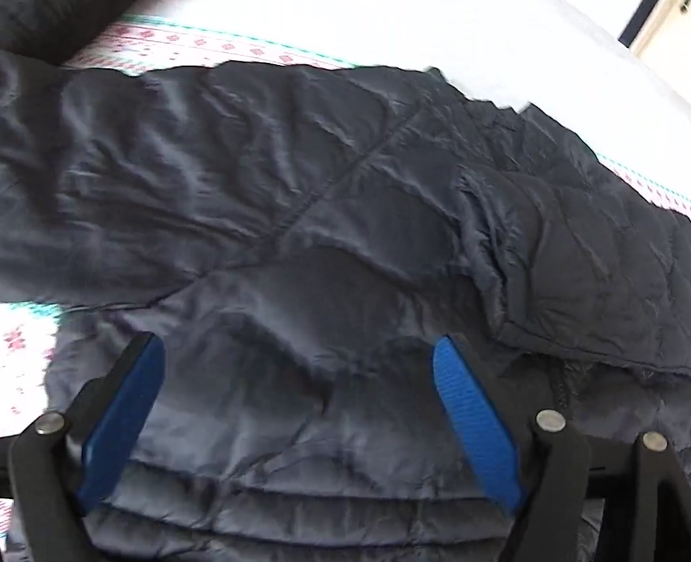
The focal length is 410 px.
Q: Estimate the camera's range to the black quilted puffer jacket near (287,226). I need it in inches. Answer in a sentence.
A: It's roughly 8.9 in from the lens.
